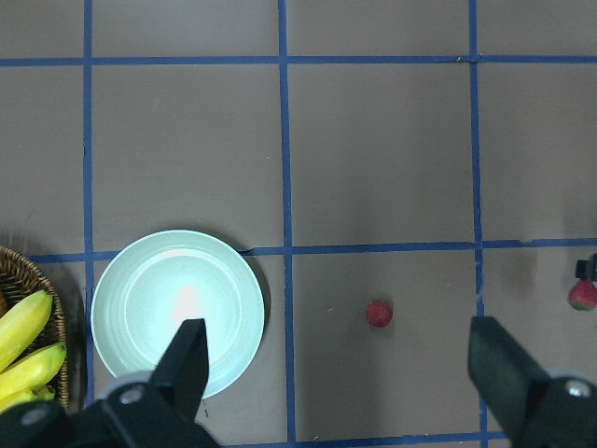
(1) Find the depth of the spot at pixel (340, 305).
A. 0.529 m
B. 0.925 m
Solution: A
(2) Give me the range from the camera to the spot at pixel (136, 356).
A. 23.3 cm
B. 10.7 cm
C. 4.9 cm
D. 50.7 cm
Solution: D
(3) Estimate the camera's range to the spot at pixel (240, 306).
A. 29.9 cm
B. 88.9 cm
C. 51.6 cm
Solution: C
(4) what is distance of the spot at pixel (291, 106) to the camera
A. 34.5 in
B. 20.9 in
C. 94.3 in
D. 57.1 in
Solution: B
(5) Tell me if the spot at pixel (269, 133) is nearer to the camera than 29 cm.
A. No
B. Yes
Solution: A
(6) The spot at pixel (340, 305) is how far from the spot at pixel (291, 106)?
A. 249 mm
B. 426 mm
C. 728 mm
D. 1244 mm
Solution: A
